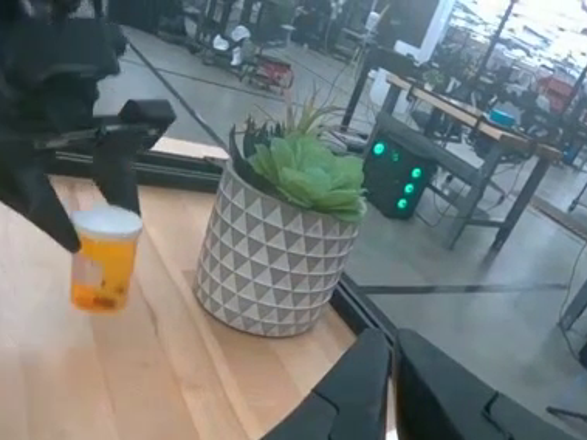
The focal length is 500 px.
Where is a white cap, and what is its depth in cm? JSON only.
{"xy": [104, 223], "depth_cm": 33.8}
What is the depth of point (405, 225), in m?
3.762
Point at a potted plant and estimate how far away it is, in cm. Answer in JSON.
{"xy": [287, 214], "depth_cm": 39.7}
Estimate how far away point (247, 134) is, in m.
0.422
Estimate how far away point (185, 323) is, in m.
0.427
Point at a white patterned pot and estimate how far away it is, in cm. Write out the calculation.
Location: (276, 247)
Edges: (206, 233), (332, 292)
Size in pixels = √((332 − 206)² + (292 − 233)²) = 139 px
Real size ≈ 12.3 cm
Distance from the camera = focal length × real size ÷ size in pixels = 500 × 12.3 ÷ 139 = 44.2 cm
